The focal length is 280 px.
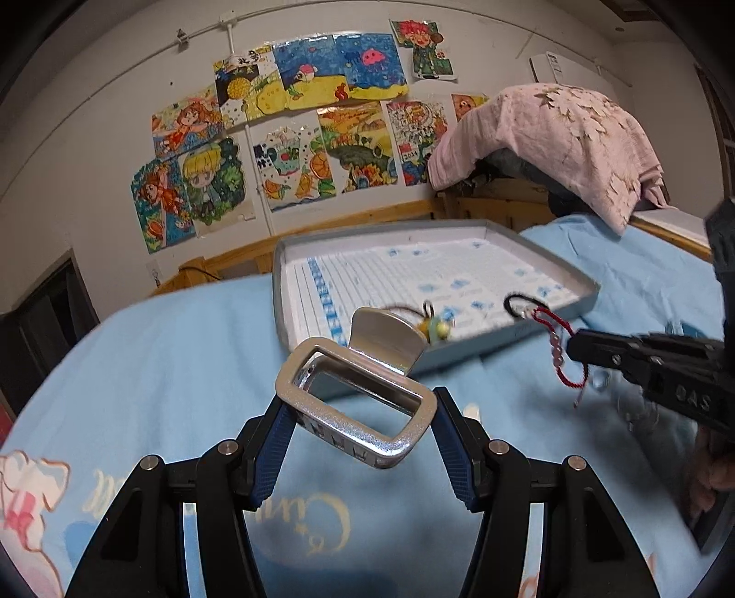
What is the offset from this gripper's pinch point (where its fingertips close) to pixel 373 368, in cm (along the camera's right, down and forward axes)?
(0.4, -1.7, -2.3)

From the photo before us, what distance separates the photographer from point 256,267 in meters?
1.013

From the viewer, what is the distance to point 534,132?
435mm

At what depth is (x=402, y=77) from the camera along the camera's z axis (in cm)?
83.4

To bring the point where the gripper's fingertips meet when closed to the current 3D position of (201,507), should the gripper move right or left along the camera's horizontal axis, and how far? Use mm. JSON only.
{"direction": "left", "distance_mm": 38}

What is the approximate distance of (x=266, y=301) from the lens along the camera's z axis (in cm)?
28.5

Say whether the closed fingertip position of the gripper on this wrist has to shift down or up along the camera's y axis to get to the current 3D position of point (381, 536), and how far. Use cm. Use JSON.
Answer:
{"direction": "down", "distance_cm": 8.3}

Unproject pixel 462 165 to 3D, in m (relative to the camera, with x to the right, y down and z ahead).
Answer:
(0.316, -0.497, 0.770)

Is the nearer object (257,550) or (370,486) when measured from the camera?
(257,550)

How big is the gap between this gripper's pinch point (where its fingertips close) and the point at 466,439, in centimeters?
6.0

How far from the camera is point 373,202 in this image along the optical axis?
104.5 cm

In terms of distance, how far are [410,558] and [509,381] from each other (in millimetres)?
155

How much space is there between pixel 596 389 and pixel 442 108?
1.227 m

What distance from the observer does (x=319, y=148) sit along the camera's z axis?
0.913 meters

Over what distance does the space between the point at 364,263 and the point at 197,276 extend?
838 millimetres

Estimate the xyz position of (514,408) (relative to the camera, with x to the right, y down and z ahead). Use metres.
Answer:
(0.113, 0.065, 0.183)

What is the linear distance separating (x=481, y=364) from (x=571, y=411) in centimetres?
8.8

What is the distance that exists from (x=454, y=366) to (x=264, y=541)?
7.41 inches

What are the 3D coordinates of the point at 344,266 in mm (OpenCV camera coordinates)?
(-23, -67, 346)

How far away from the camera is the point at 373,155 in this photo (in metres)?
0.965

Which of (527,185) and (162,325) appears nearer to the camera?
(162,325)

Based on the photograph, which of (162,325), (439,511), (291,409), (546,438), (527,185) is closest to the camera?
(291,409)

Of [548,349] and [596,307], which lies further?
[596,307]

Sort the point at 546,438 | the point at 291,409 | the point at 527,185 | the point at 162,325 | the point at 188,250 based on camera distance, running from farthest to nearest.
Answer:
the point at 188,250, the point at 527,185, the point at 162,325, the point at 546,438, the point at 291,409

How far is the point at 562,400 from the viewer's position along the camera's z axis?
0.563 ft

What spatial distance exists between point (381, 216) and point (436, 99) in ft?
1.985

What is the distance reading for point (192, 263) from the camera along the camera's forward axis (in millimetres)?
928
